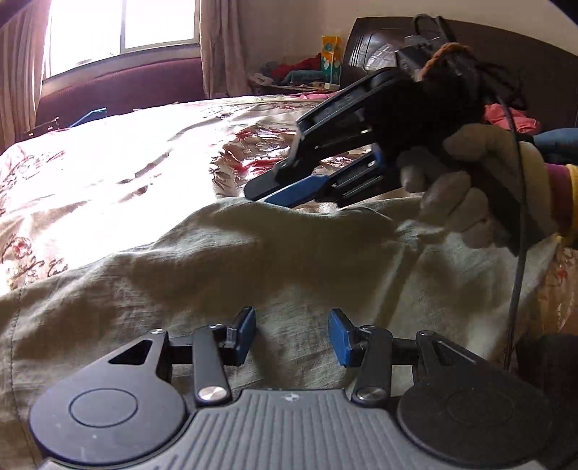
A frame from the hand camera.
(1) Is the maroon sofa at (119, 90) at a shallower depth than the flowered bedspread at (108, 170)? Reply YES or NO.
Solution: NO
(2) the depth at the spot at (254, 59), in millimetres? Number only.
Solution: 1792
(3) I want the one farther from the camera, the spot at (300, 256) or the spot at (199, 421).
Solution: spot at (300, 256)
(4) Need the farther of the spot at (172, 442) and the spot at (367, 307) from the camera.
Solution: spot at (367, 307)
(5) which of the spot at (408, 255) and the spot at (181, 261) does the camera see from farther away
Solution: spot at (408, 255)
